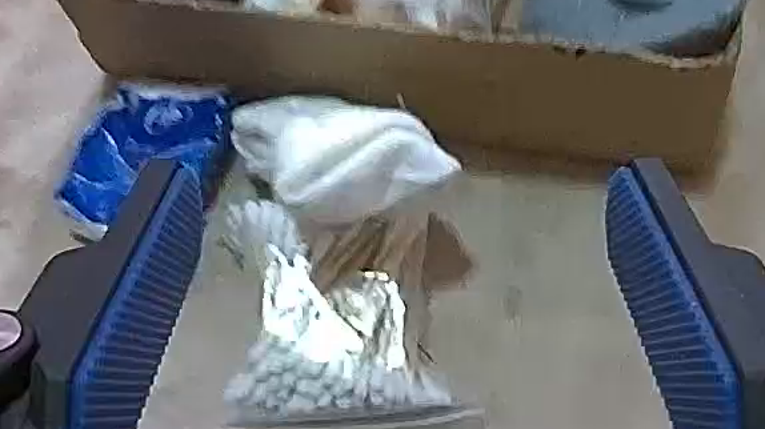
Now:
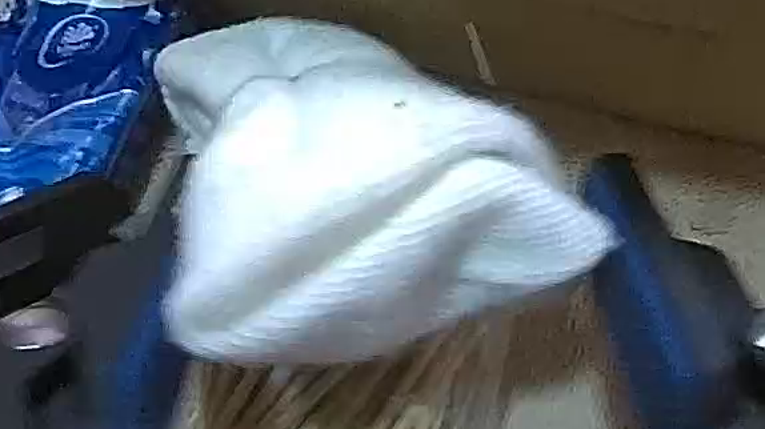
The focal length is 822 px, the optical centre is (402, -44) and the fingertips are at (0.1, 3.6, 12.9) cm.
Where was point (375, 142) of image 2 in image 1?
[352, 123]
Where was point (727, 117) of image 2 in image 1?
[520, 129]
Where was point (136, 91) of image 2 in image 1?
[213, 141]
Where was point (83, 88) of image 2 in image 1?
[177, 142]
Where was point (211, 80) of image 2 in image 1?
[266, 123]
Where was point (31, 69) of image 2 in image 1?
[141, 135]
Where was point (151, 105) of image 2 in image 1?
[222, 148]
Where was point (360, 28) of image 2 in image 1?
[338, 96]
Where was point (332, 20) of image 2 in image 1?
[323, 94]
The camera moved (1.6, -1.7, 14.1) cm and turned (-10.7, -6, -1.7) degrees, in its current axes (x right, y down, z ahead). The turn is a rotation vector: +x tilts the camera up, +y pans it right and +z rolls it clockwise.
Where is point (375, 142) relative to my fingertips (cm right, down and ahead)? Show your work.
Match in image 1: (352, 123)
Lens distortion: small
Corrected for the turn = (352, 123) rotated by (10.7, 6, 1.7) degrees = (436, -33)
Disparity in y = -33 - 142 = -175 px
Pixels from centre = -33 - (-44) = 11 px
Depth = (focal length * move down - pixels from centre * move ahead) / disparity = (822 * (-1.7) - 11 * 14.1) / (-175) = (-1397.4 - 155.1) / (-175) = -1552.5 / (-175) = 8.9 cm
Right of the camera = (x - centre x) * depth / focal length = (375 - 402) * 8.9 / 822 = -0.3 cm
Down from the camera = (y - centre y) * depth / focal length = (142 - (-44)) * 8.9 / 822 = 2.0 cm
From the fingertips = (right, down, depth) - fingertips = (-0.3, 2.0, 8.9) - (0.1, 3.6, 12.9) = (-0.4, -1.6, -4.0) cm
Between the fingers? no
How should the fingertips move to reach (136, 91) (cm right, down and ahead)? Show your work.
Match in image 1: (213, 141)
Lens distortion: small
Corrected for the turn = (213, 141) rotated by (10.7, 6, 1.7) degrees = (302, -22)
Disparity in x = 302 - 136 = 166 px
Pixels from centre = 302 - 402 = -100 px
Depth = (focal length * move right - pixels from centre * move ahead) / disparity = (822 * 1.6 - (-100) * 14.1) / 166 = (1315.2 - (-1410)) / 166 = 2725.2 / 166 = 16.4 cm
Right of the camera: about -5.6 cm
Down from the camera: about 2.8 cm
From the fingertips = (right, down, depth) - fingertips = (-5.6, 2.8, 16.4) - (0.1, 3.6, 12.9) = (-5.7, -0.8, 3.5) cm
Between the fingers? no
